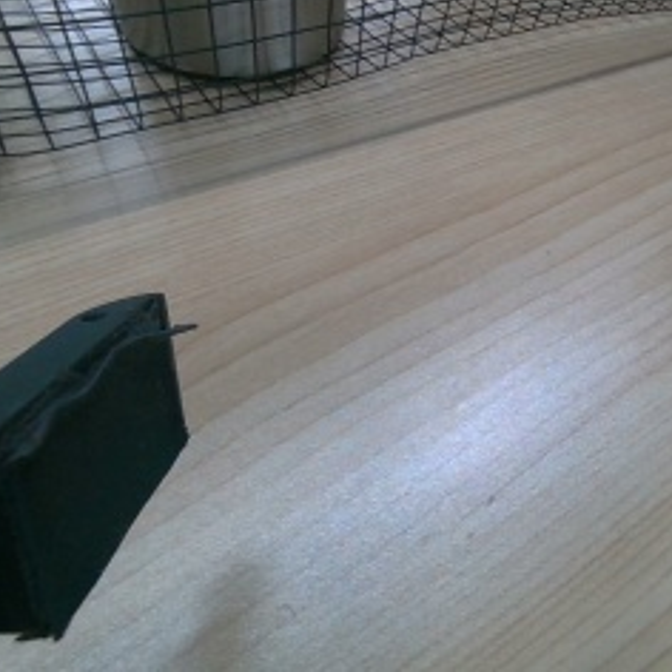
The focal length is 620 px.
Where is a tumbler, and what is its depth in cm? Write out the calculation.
Pixel: (232, 24)
Edges: (123, 35), (337, 35)
Apparent span = 337 - 123 = 214 px
Physical span ≈ 7.7 cm
Depth = focal length * physical span / apparent span = 620 * 7.7 / 214 = 22.3 cm
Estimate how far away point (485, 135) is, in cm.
22.6
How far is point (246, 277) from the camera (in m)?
0.172
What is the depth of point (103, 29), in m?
0.237
